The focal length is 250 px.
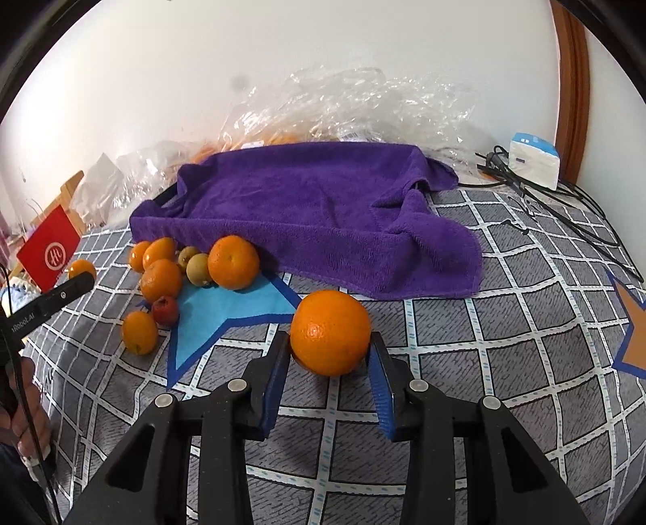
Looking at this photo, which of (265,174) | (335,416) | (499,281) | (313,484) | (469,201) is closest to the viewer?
(313,484)

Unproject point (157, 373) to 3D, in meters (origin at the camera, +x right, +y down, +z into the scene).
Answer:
(-0.116, 0.066, 0.130)

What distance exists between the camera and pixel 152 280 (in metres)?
0.163

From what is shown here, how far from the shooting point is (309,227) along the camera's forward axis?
0.160 meters

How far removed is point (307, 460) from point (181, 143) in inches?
21.91

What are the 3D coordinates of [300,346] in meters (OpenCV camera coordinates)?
(-0.012, 0.030, 0.104)

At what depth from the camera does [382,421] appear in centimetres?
7.2

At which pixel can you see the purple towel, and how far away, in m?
[307, 209], 0.242 m

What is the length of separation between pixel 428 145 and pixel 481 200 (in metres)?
0.167

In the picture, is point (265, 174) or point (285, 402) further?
point (265, 174)

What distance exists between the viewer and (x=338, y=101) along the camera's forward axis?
35.6cm

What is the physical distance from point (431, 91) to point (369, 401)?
1.339ft

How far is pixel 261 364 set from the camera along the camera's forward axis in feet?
0.284

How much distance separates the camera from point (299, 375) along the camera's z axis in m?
0.127

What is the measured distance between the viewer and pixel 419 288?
0.154 m

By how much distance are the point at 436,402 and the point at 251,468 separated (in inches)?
3.60

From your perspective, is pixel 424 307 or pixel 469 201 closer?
pixel 424 307

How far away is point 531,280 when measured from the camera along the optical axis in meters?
0.143
